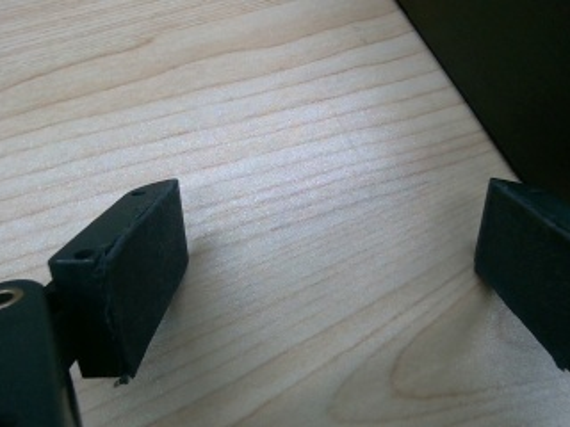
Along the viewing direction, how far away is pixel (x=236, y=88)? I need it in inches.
5.0 inches
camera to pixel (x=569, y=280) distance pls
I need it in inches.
2.5 inches
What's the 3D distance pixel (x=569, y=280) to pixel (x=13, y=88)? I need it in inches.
6.3 inches
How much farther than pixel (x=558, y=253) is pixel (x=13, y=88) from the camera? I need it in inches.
2.5 inches
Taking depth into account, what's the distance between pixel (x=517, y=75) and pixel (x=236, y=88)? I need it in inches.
3.2 inches
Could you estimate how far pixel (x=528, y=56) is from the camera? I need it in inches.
3.6 inches
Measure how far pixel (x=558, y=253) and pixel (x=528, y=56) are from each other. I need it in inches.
2.1 inches
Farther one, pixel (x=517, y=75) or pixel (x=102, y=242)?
Pixel (x=517, y=75)
